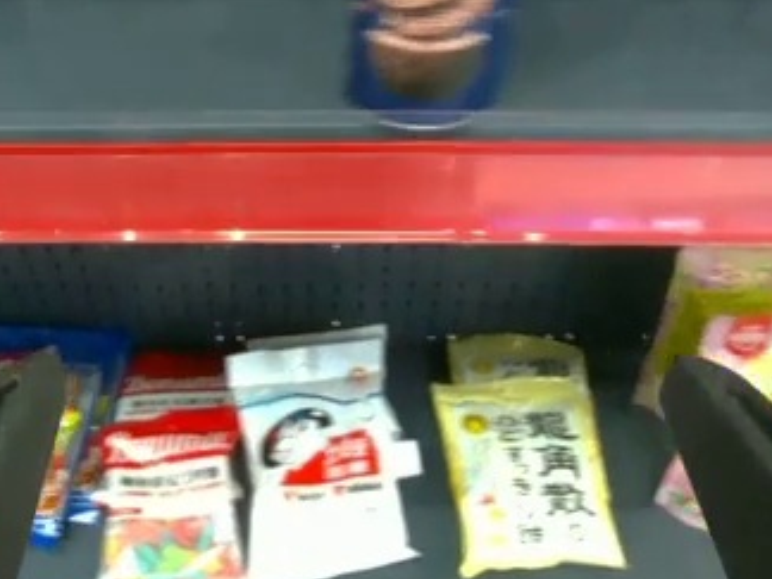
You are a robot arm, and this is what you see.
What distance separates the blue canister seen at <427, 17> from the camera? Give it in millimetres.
Approximately 280 mm.

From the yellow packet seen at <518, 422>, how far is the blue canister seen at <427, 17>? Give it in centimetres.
Roughly 47.5 cm.

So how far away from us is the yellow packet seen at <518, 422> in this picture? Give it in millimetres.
Close to 704 mm.

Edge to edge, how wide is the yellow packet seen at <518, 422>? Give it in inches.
Somewhere near 5.1 in.

